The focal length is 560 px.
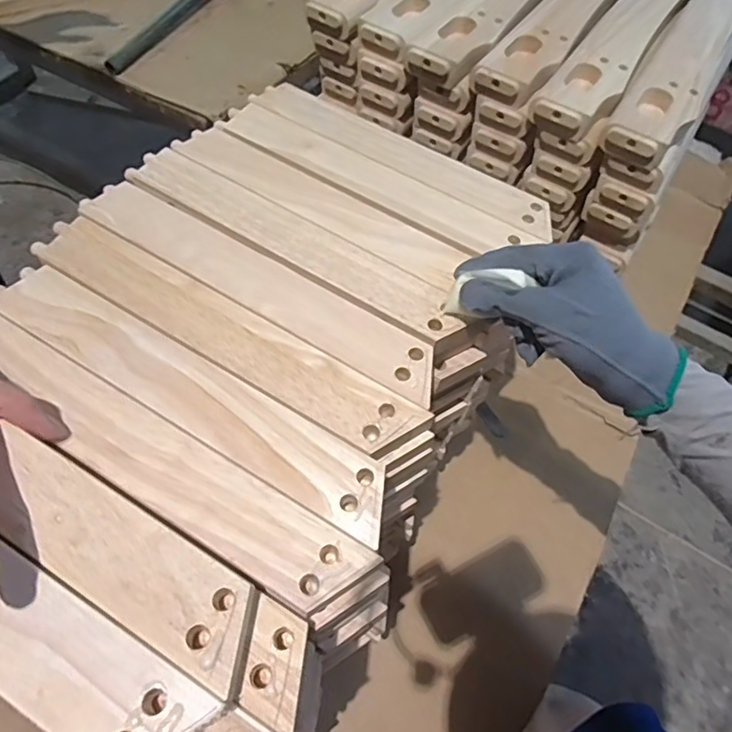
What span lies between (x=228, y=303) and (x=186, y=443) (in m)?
0.104

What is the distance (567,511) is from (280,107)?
20.55 inches

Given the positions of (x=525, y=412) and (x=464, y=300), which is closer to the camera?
(x=464, y=300)

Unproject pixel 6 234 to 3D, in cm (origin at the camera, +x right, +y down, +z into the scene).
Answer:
(-117.6, -43.3, 186.4)

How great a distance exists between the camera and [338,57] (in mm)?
680

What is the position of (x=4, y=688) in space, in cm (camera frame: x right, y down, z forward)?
(-15.2, 13.6, 24.4)

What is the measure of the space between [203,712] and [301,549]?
0.083m

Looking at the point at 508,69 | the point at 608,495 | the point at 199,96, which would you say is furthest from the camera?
the point at 199,96

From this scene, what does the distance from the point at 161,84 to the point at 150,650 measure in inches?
34.33

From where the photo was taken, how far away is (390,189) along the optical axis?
0.454m

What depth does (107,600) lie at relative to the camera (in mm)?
262

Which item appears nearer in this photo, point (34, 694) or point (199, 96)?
point (34, 694)

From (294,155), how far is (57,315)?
0.737ft

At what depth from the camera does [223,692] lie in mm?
246

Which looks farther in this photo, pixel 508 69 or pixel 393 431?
pixel 508 69

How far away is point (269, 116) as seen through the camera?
0.496m

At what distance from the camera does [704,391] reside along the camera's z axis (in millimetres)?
306

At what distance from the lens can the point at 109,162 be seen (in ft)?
6.686

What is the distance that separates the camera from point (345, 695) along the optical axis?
54.0cm

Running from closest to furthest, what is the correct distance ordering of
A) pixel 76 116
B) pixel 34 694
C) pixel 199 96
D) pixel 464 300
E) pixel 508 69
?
pixel 34 694
pixel 464 300
pixel 508 69
pixel 199 96
pixel 76 116

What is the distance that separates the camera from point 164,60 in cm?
91.4

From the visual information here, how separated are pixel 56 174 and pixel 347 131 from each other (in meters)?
1.957

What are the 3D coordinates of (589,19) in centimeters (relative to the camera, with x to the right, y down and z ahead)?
(26.8, -41.6, 65.2)
